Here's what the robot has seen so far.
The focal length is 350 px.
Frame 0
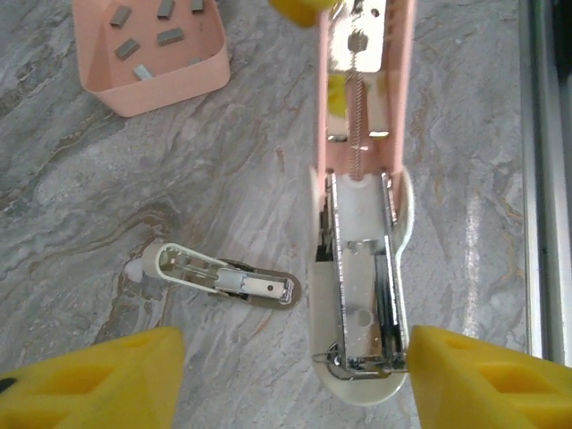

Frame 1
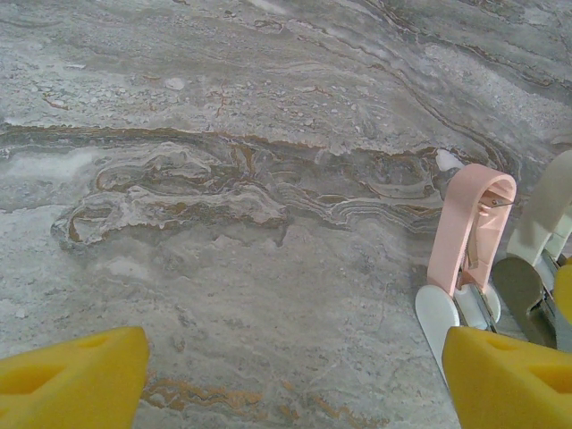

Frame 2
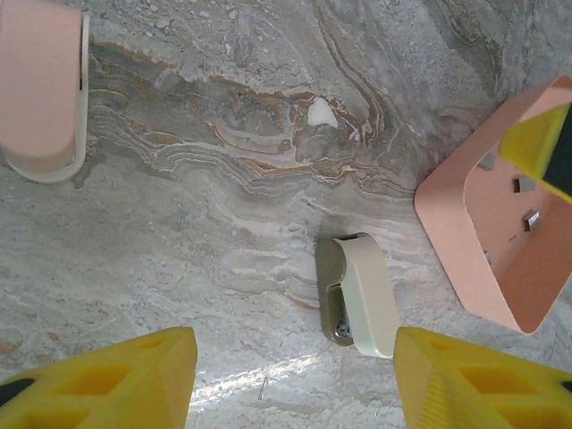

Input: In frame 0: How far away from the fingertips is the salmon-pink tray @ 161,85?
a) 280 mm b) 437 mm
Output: a) 280 mm
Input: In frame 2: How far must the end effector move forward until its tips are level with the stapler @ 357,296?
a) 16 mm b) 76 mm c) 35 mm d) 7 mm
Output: b) 76 mm
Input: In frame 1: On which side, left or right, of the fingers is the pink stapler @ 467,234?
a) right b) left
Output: a) right
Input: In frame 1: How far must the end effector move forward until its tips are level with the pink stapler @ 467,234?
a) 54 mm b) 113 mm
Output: a) 54 mm
